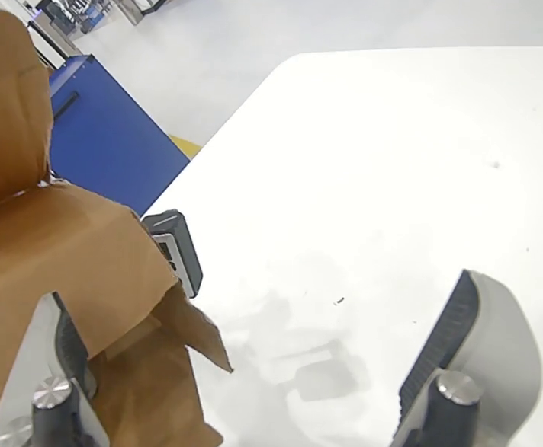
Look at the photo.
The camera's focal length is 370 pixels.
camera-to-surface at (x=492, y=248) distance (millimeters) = 344
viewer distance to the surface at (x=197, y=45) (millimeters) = 3828
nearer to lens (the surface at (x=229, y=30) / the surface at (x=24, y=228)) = surface at (x=24, y=228)
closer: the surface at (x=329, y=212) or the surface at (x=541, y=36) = surface at (x=329, y=212)
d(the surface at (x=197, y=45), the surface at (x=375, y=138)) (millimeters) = 3802
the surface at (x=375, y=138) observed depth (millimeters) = 516
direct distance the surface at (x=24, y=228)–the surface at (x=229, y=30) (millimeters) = 3864
